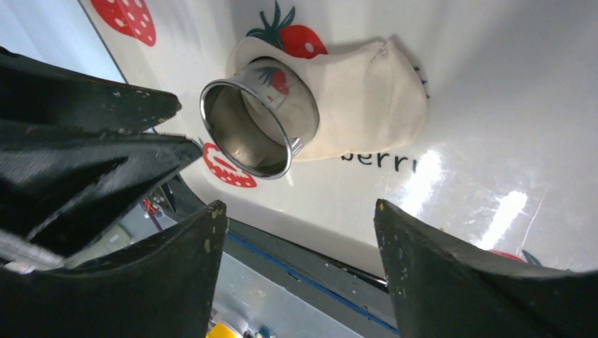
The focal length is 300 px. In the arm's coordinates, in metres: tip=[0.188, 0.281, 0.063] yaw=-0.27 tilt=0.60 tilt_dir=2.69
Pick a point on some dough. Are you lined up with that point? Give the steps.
Dough: pixel (364, 82)
Going straight down, the gripper lands at: (344, 153)
Offset right in the image ≈ 0.006 m
Offset up in the image ≈ 0.048 m
Image right, in the arm's axes = (cos(yaw), sin(yaw)) = (cos(-0.27), sin(-0.27)) = (0.964, -0.267)
Image up, in the arm's axes = (-sin(yaw), cos(yaw)) = (0.267, 0.964)
Move = offset right * image right + offset up * image up = 0.006 * (0.964, -0.267) + 0.048 * (0.267, 0.964) = (0.019, 0.045) m
Target = tip + move = (0.188, 0.281) + (0.019, 0.045) = (0.207, 0.326) m
Length of the move = sqrt(0.019^2 + 0.045^2) = 0.049 m
Lined up (within 0.02 m)? 0.049 >= 0.02, so no
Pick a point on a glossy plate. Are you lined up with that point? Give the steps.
Glossy plate: pixel (493, 177)
Going straight down, the gripper lands at: (344, 153)
Offset right in the image ≈ 0.073 m
Offset up in the image ≈ 0.019 m, after correcting for the viewing angle (in raw pixels, the point is below the landing spot)
Image right, in the arm's axes = (cos(yaw), sin(yaw)) = (cos(-0.27), sin(-0.27)) = (0.964, -0.267)
Image up, in the arm's axes = (-sin(yaw), cos(yaw)) = (0.267, 0.964)
Move = offset right * image right + offset up * image up = 0.073 * (0.964, -0.267) + 0.019 * (0.267, 0.964) = (0.075, -0.001) m
Target = tip + move = (0.188, 0.281) + (0.075, -0.001) = (0.263, 0.280) m
Length of the move = sqrt(0.075^2 + (-0.001)^2) = 0.075 m
Lined up (within 0.02 m)? 0.075 >= 0.02, so no
